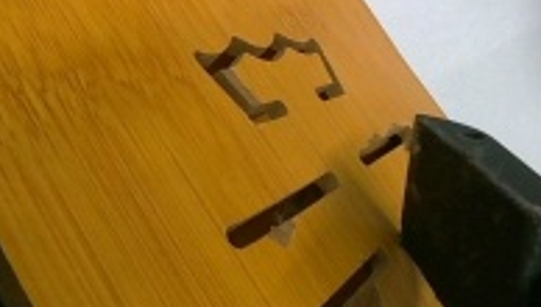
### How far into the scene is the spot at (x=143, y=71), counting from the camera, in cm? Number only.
7.8

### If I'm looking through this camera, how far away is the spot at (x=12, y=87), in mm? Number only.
62

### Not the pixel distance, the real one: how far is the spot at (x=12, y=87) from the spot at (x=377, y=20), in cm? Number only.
12.3

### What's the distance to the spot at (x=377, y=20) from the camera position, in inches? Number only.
6.6

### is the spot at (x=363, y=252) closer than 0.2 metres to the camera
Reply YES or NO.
YES

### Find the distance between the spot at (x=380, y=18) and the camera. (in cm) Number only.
18.4

